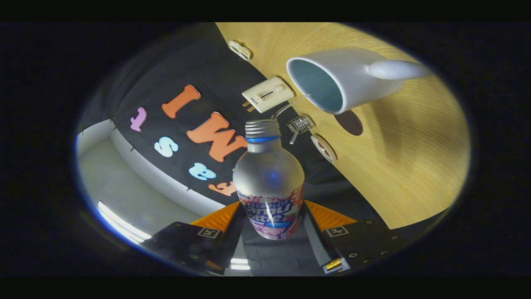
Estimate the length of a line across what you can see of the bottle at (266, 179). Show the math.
Actual size ≈ 6.2 cm
Endpoints: (236, 190), (302, 168)
Size in pixels = √((302 − 236)² + (190 − 168)²) = 70 px
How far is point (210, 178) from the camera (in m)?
1.150
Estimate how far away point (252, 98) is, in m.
0.422
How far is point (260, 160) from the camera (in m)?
0.108
